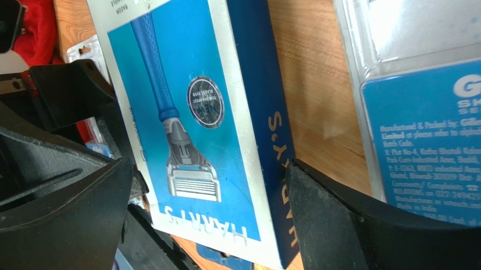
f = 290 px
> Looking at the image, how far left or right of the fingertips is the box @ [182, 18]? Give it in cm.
left 1.1 cm
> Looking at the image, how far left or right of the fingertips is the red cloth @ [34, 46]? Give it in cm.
left 23.8 cm
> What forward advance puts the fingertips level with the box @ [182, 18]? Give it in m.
around 0.044 m
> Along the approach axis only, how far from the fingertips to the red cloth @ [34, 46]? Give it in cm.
around 25.7 cm
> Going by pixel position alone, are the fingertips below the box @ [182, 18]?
yes
